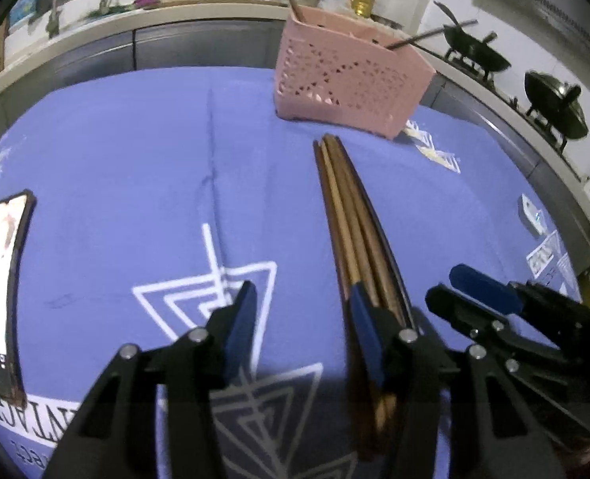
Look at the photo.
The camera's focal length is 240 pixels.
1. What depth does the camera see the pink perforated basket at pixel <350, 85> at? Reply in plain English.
The camera is separated from the pink perforated basket at pixel <350, 85> by 203 mm.
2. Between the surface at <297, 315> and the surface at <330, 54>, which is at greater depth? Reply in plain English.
Depth comparison of the surface at <297, 315> and the surface at <330, 54>: the farther is the surface at <330, 54>.
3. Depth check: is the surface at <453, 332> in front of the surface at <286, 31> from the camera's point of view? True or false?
true
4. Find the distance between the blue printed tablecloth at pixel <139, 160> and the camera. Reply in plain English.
The picture puts the blue printed tablecloth at pixel <139, 160> at a depth of 159 mm.
